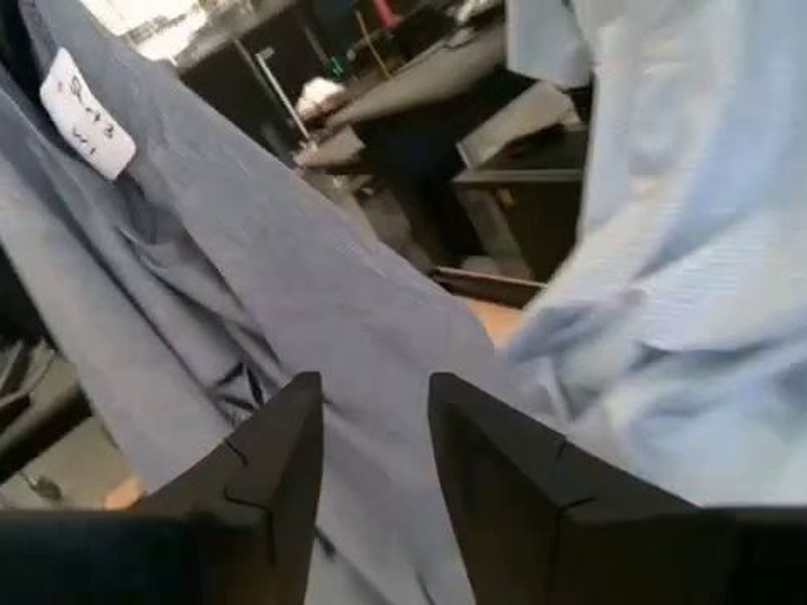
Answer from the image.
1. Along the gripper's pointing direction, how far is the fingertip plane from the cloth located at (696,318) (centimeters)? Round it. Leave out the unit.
19
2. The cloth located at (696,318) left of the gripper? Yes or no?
no
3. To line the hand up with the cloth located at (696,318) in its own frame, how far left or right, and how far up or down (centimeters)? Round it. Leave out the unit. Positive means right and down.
(20, 6)
